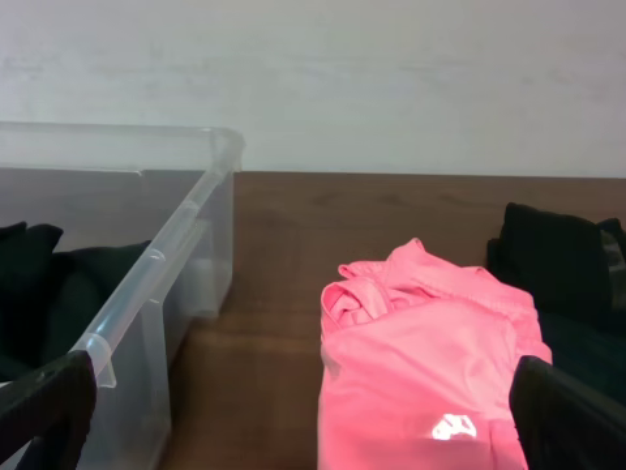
**Pixel (69, 256) and the pink garment at (429, 353): distance in inches? A rough figure will do.**
about 10 inches

**Is the pink garment at (429, 353) in excess of 20 inches from the lens? Answer yes or no.**
no

**For this image, determine the depth of pixel (196, 445). [inches] A rough figure will do.**
about 10 inches

**Is pixel (588, 439) further away from the camera than pixel (491, 200)? Answer yes or no.**
no

**Estimate, in the real 3D scene, the distance from pixel (496, 240) to pixel (588, 439). [inches] A rough figure will do.**
about 14 inches

**Distance of pixel (270, 82) from the lens in inches? A rough figure will do.**
about 22 inches

**Find the distance between pixel (354, 333) and pixel (196, 445). [inches] A rough figure will do.**
about 5 inches

